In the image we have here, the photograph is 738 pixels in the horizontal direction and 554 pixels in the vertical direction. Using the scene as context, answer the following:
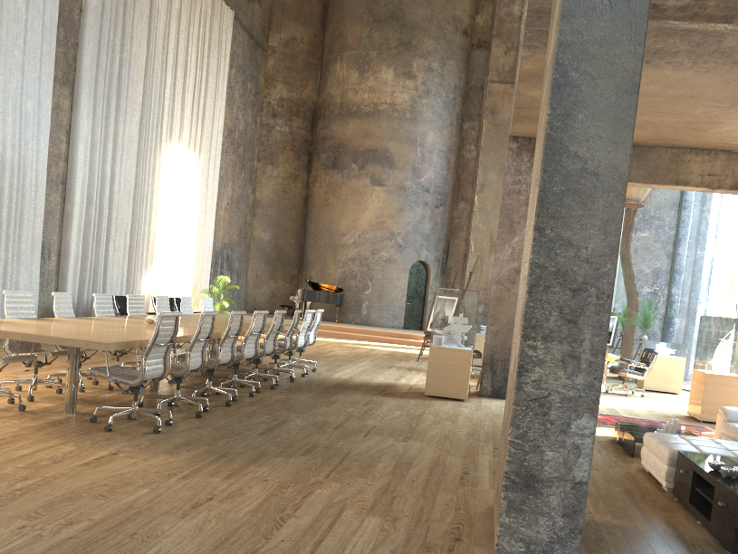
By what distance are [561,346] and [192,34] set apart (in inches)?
702

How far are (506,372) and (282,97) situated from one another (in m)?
17.5

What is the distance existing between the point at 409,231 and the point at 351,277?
238cm

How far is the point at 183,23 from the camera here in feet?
63.8

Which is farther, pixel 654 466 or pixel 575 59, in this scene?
pixel 654 466

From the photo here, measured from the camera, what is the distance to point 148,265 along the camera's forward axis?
18.3 meters

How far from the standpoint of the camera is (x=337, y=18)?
88.4 feet

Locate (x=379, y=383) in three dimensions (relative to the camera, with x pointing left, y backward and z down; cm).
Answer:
(-17, -1218, 164)

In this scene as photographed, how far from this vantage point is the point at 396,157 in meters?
25.8

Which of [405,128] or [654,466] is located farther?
[405,128]

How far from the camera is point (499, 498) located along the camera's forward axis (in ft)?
14.5

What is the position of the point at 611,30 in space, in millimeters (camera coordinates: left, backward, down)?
(-1237, -4210, -1248)

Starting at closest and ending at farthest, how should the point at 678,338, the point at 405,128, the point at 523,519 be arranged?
the point at 523,519, the point at 405,128, the point at 678,338

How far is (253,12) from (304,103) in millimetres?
3604

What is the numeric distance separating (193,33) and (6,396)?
14.3m

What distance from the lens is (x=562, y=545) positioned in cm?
414

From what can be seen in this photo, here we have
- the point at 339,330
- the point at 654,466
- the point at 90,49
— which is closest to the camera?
the point at 654,466

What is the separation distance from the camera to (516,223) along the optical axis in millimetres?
11840

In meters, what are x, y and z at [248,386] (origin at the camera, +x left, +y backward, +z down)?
(1.43, -9.35, 1.29)

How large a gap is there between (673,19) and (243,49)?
808 inches

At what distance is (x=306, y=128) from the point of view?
1088 inches

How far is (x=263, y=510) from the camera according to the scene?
4.63 meters

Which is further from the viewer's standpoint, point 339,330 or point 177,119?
point 339,330
